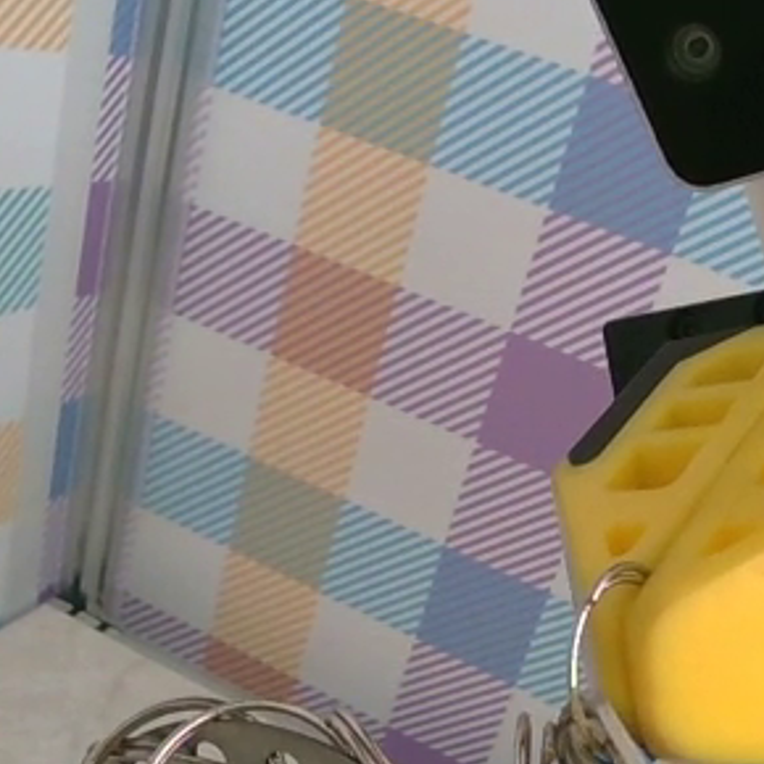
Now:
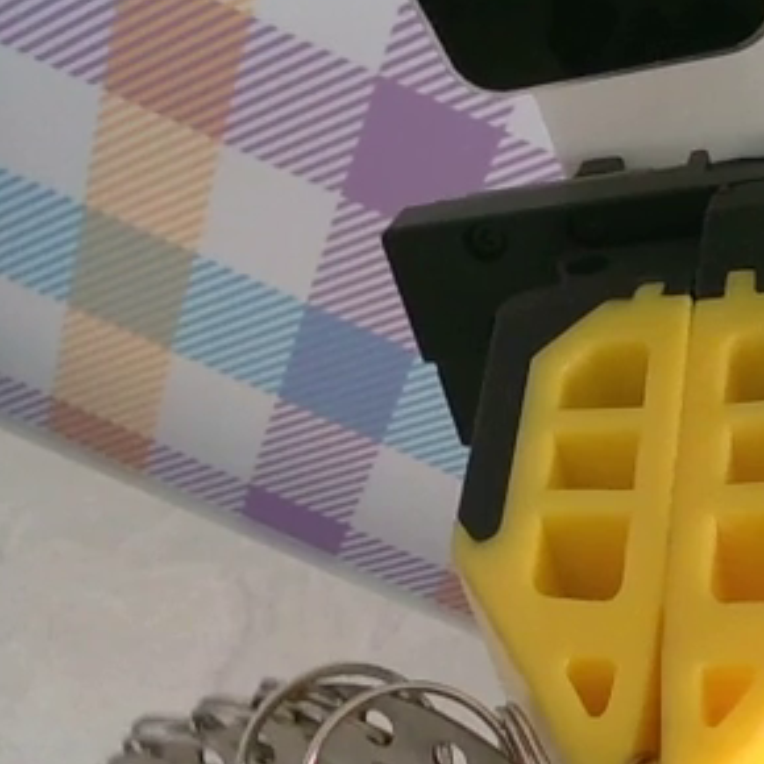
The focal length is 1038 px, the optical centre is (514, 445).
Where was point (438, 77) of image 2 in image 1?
[566, 331]
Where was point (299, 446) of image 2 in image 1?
[434, 688]
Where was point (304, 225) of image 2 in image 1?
[442, 471]
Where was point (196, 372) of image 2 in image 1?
[340, 613]
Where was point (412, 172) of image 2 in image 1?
[541, 419]
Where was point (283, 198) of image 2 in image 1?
[423, 447]
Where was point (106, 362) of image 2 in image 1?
[260, 603]
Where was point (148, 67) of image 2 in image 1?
[310, 334]
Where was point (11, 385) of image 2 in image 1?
[175, 625]
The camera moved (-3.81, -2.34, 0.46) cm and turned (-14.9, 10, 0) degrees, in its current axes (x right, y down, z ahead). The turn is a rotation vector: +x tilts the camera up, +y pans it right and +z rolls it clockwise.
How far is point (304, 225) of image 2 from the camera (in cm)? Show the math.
Match in image 1: (442, 471)
Lens distortion: small
With the camera's turn undone = (442, 471) rotated by (14.9, -10, 0) degrees = (250, 193)
Parallax in x = 250 − 304 = -54 px
Pixels from centre = 250 − 514 = -264 px
Depth = (focal length × move right − pixels from centre × move ahead) / parallax = (1038 × (-3.81) − (-264) × 0.46) / (-54) = (-3954.78 − (-121.44)) / (-54) = -3833.34 / (-54) = 71.0 cm
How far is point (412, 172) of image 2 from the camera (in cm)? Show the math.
Match in image 1: (541, 419)
Lens distortion: small
With the camera's turn undone = (541, 419) rotated by (14.9, -10, 0) degrees = (355, 138)
Parallax in x = 355 − 412 = -57 px
Pixels from centre = 355 − 514 = -159 px
Depth = (focal length × move right − pixels from centre × move ahead) / parallax = (1038 × (-3.81) − (-159) × 0.46) / (-57) = (-3954.78 − (-73.14)) / (-57) = -3881.64 / (-57) = 68.1 cm
